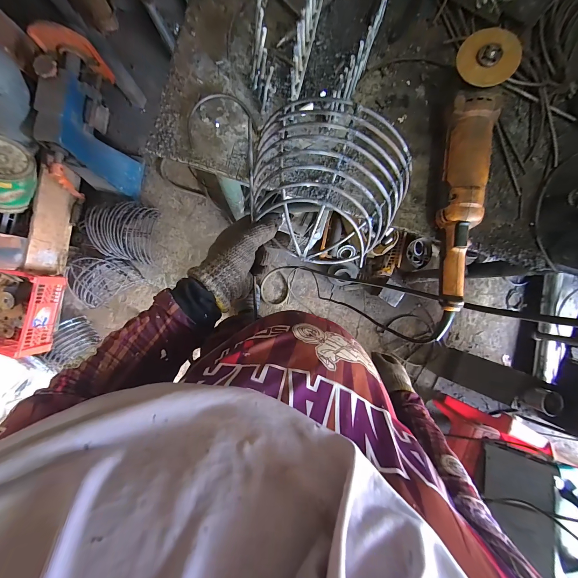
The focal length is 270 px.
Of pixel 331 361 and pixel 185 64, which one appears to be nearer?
pixel 331 361

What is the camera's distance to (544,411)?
3.291 feet

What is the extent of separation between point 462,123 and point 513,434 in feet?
4.54

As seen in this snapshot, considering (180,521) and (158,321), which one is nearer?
(180,521)

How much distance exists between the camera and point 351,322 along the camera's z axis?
1.33 m

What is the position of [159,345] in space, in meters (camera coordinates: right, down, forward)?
(-0.154, 0.067, 0.320)

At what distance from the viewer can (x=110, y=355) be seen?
0.29 m

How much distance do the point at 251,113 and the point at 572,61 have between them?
1.748 ft

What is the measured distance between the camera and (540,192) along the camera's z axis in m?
0.45

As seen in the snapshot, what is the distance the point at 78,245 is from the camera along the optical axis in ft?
4.00

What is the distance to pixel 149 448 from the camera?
16.5cm

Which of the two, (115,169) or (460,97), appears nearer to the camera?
(460,97)

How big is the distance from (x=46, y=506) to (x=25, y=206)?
4.184ft

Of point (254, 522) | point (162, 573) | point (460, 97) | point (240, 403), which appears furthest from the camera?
point (460, 97)

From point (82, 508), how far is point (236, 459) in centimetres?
7.6

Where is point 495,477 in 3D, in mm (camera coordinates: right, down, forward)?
(797, 725, 1040)

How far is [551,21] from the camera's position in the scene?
44.2 centimetres

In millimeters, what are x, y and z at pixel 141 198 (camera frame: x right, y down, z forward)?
(-705, -433, 1292)

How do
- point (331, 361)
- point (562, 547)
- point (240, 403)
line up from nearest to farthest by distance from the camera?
point (240, 403), point (331, 361), point (562, 547)

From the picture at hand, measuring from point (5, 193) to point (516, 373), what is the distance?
1992 millimetres

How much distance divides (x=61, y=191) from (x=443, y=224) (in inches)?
52.85

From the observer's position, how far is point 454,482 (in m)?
0.35

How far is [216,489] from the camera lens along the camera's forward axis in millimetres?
150
